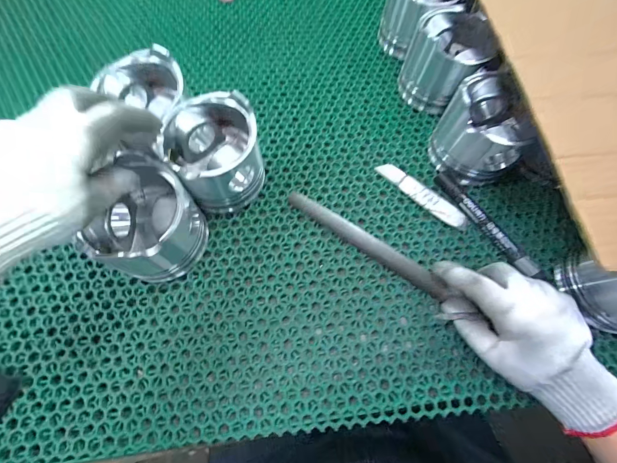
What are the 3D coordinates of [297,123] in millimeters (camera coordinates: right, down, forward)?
(-14, -134, 379)

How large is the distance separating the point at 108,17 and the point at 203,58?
0.541 ft

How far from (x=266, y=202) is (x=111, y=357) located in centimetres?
20.7

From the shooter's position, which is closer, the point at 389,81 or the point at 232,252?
the point at 232,252

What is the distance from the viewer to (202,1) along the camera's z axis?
17.76 inches

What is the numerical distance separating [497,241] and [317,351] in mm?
211

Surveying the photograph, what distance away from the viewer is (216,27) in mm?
433

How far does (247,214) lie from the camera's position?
1.096 feet

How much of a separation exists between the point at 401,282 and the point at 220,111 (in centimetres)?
25.5

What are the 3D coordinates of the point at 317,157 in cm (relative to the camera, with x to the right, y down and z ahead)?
(1.1, -8.8, 36.3)

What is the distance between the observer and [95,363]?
0.280 m

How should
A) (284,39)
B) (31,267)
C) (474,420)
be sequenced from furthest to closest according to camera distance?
(284,39) → (474,420) → (31,267)

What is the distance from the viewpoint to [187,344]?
11.37 inches

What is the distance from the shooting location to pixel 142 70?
0.315 metres

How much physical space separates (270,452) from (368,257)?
0.273m

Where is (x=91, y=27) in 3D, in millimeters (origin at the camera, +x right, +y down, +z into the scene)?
(-308, -291, 428)

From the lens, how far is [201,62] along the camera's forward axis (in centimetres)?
41.0

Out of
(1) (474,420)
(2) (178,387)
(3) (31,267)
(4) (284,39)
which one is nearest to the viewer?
(2) (178,387)

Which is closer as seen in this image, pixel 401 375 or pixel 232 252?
pixel 401 375

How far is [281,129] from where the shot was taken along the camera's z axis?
0.375m

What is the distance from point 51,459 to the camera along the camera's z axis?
251 mm

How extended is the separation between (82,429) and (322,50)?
1.623 feet

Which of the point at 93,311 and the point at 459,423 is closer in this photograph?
the point at 93,311
